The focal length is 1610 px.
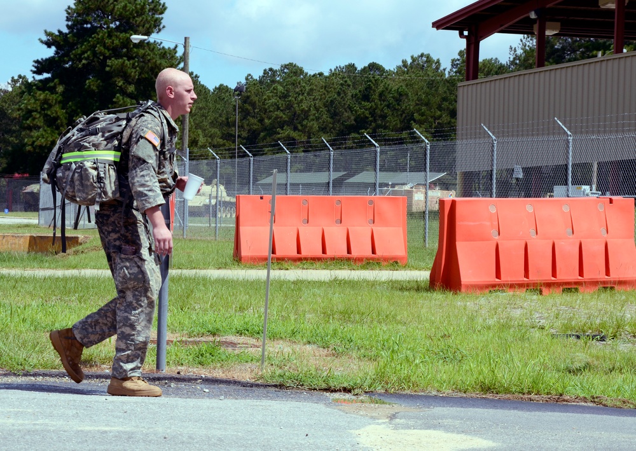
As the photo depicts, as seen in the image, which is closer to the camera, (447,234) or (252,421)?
(252,421)

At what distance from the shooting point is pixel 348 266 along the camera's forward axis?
26665 millimetres

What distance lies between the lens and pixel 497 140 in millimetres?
32395

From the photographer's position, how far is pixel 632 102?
37.1 metres

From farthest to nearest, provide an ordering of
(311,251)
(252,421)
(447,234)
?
(311,251) → (447,234) → (252,421)

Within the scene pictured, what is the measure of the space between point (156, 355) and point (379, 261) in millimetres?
15988

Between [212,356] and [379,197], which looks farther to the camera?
[379,197]

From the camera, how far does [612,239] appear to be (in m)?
21.1

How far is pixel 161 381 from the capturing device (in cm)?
1046

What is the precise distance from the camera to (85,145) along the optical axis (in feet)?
30.1

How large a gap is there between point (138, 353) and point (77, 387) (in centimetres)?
72

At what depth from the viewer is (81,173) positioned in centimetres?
903

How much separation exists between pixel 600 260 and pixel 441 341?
813 cm

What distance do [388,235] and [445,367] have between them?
52.7 ft

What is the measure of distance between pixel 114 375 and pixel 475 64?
4164cm

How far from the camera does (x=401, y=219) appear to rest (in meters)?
27.5

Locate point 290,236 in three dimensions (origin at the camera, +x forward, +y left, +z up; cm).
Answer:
(2686, 46, -18)

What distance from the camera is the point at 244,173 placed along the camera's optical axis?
154 feet

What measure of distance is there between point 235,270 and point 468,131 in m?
23.9

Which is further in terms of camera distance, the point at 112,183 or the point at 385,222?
the point at 385,222

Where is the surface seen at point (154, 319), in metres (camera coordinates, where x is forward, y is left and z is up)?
(14.93, 1.51, -0.86)

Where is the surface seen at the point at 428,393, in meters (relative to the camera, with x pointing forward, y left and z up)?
(10.38, -0.71, -1.08)

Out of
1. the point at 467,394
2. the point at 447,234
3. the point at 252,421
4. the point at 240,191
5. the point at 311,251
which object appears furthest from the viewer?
the point at 240,191
